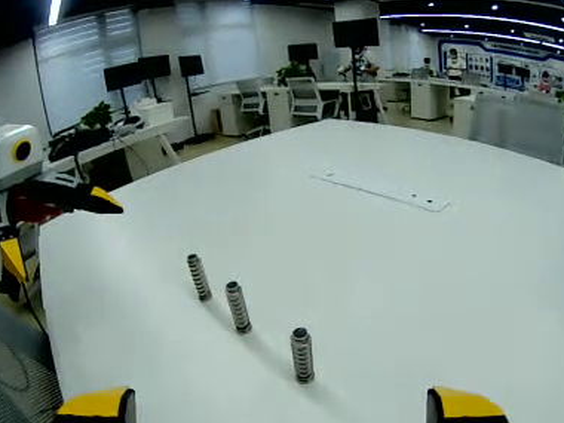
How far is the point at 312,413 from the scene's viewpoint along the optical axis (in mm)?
205

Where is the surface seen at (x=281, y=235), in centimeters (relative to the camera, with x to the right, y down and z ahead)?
(-0.1, 3.5, 46.6)

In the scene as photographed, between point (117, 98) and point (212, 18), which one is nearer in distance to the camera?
point (117, 98)

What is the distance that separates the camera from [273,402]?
0.713 ft

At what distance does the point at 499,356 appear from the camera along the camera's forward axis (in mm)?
215

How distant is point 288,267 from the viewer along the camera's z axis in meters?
0.388

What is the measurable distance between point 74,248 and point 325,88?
3.596 m

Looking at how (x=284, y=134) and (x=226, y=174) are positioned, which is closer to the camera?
(x=226, y=174)

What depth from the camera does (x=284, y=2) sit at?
17.619 ft

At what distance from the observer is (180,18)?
13.984 feet

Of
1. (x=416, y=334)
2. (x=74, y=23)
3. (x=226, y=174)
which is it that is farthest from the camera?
(x=74, y=23)

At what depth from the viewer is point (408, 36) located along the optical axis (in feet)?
20.838

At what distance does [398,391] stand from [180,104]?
5.183 metres

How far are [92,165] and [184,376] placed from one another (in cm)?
310.9

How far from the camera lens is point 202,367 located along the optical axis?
0.257m

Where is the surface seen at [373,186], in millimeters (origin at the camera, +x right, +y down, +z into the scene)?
(179, -52, 597)

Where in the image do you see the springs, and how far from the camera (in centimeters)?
[236, 309], 28.3 centimeters

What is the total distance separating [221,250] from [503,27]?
318.57 inches
